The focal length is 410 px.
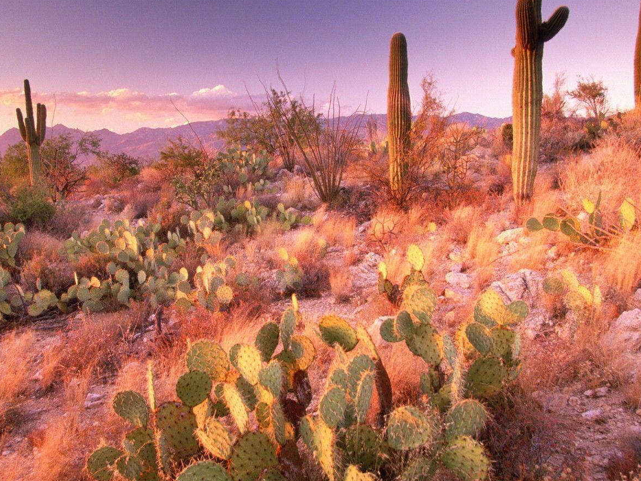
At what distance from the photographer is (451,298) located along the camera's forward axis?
4.32 meters

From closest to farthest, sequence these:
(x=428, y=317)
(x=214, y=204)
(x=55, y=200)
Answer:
(x=428, y=317) → (x=214, y=204) → (x=55, y=200)

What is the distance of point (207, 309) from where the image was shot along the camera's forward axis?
4370 mm

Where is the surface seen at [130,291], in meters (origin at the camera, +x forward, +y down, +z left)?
(5.02, 0.64, 2.39)

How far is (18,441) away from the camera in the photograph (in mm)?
2553

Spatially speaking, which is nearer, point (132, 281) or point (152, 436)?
point (152, 436)

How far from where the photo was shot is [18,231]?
6.23 meters

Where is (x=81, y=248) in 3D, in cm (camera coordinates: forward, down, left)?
(581, 11, 350)

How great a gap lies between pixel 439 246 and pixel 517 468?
413 centimetres

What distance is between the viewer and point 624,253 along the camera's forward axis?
13.4 feet

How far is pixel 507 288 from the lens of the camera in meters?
4.16

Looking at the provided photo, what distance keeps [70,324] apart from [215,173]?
17.7 ft

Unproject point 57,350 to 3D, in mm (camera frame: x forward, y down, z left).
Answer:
(3659, 1018, 2436)

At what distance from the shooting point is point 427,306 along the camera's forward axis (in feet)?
7.84

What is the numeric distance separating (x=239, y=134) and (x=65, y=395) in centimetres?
1341

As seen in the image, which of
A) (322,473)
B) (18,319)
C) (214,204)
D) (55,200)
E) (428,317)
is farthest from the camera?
(55,200)

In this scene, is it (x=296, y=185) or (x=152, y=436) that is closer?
(x=152, y=436)

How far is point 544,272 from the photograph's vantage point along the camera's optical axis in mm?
4560

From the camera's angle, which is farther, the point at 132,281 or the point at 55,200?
the point at 55,200

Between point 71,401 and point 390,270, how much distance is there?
3.57 m

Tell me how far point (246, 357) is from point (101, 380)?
2.07 meters

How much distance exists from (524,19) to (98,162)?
1556cm

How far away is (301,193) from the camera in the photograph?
9.77 metres
